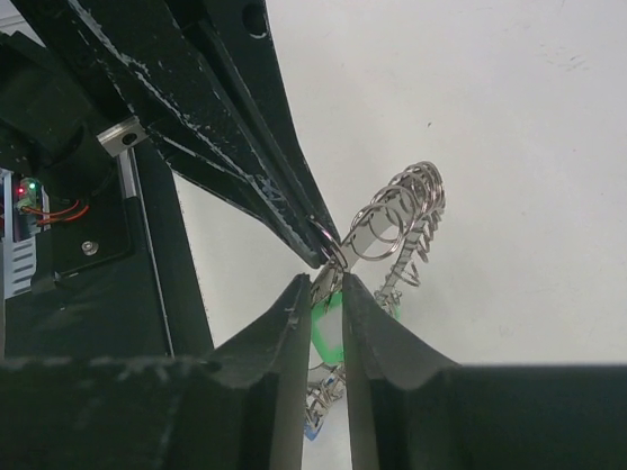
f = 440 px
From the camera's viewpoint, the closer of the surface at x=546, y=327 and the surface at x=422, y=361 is the surface at x=422, y=361.
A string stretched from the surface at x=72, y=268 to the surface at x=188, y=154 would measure 28 cm.
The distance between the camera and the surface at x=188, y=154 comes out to 17 cm.
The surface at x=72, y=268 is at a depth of 40 cm.
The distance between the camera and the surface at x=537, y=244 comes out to 39 cm.
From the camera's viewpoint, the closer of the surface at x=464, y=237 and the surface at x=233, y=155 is the surface at x=233, y=155.
